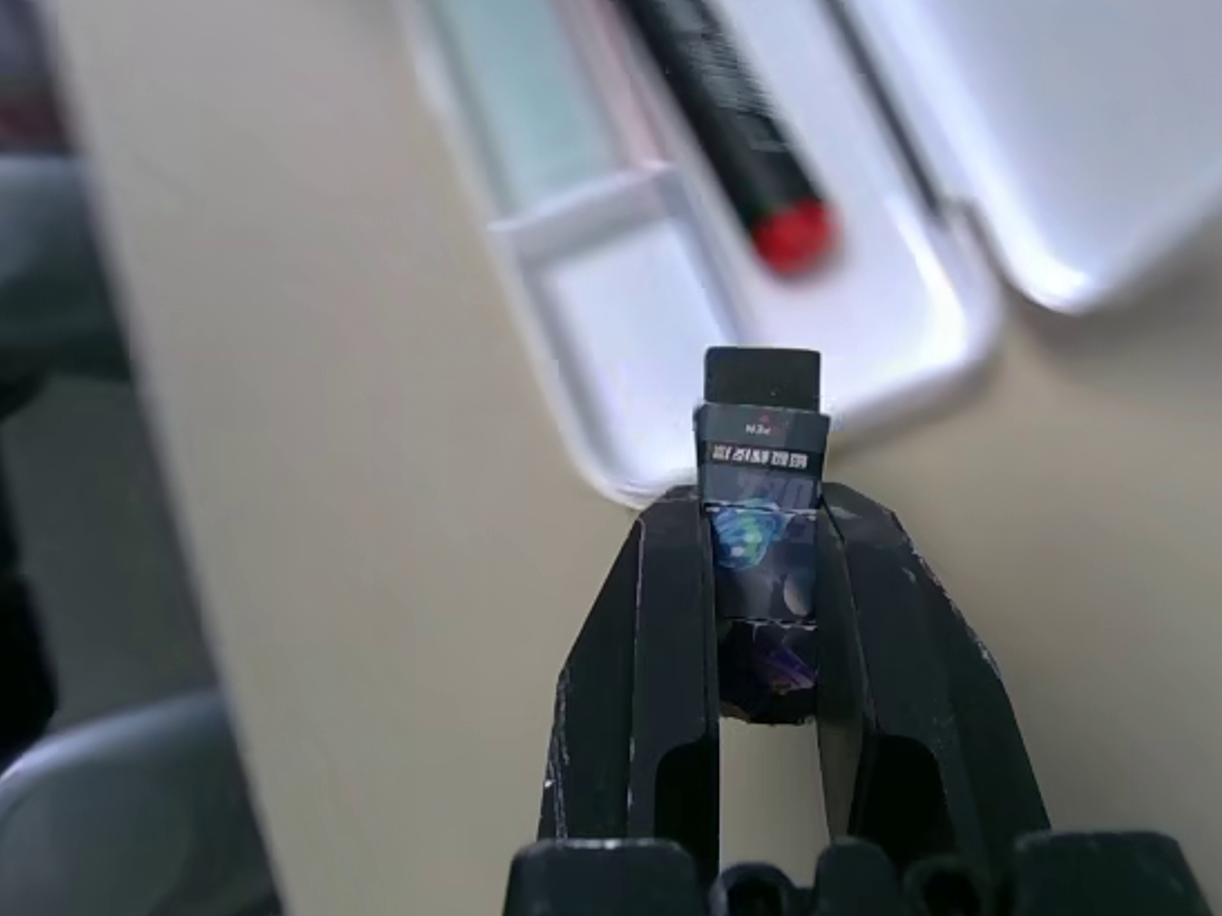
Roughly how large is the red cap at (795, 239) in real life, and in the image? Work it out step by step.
Physical span ≈ 1.4 cm
Edges: (761, 255), (830, 224)
Span in pixels = √((830 − 761)² + (255 − 224)²) = 76 px
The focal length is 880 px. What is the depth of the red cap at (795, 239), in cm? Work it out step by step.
Distance from the camera = focal length × physical span ÷ span in pixels = 880 × 1.4 ÷ 76 = 16.2 cm
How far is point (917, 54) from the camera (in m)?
0.173
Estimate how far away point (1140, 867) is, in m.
0.062
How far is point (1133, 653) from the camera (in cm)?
16.1
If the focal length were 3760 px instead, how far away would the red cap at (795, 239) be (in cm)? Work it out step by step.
Distance from the camera = focal length × physical span ÷ span in pixels = 3760 × 1.4 ÷ 76 = 69.3 cm
